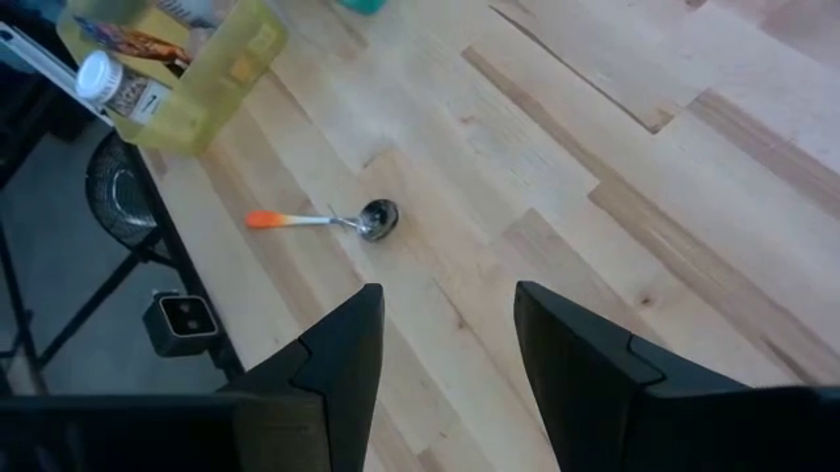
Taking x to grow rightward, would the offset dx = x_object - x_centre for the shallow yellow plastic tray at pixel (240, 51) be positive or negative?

Negative

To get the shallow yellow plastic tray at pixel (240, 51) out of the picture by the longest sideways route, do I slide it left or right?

Right

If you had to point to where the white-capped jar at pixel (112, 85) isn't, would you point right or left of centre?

Right

